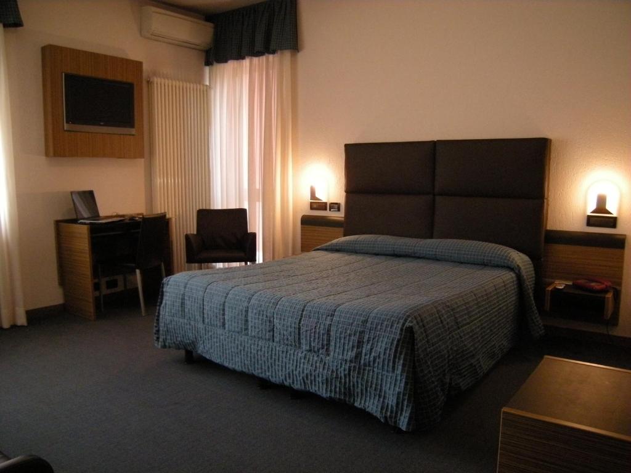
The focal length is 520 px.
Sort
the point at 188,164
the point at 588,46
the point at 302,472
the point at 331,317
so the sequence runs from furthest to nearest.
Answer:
the point at 188,164, the point at 588,46, the point at 331,317, the point at 302,472

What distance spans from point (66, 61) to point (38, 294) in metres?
1.92

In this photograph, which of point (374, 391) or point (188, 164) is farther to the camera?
point (188, 164)

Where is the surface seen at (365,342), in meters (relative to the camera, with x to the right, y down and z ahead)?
(0.22, 0.47, 2.31)

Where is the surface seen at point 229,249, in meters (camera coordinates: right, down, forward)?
(-0.83, 0.13, 4.97)

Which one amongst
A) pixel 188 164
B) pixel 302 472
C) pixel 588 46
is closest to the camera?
pixel 302 472

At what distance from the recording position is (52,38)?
4.24m

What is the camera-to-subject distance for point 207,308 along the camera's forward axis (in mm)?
2906

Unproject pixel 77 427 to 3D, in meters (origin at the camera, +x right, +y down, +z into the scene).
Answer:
(-1.11, 0.89, 2.41)

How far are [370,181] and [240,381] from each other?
219cm

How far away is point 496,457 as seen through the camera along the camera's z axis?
7.08 ft

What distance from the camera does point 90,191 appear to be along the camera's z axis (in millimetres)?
4469

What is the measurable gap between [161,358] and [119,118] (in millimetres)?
2391

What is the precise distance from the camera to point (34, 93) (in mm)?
4145

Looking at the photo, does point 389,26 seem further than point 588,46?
Yes

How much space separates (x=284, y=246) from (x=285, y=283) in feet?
7.19

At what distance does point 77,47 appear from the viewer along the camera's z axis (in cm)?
442

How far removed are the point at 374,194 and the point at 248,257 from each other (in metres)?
1.30

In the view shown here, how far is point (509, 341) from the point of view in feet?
10.6

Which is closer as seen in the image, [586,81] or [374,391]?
[374,391]

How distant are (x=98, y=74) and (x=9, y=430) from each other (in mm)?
3101

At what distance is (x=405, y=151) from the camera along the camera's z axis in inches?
167

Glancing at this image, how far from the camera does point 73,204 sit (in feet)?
14.5
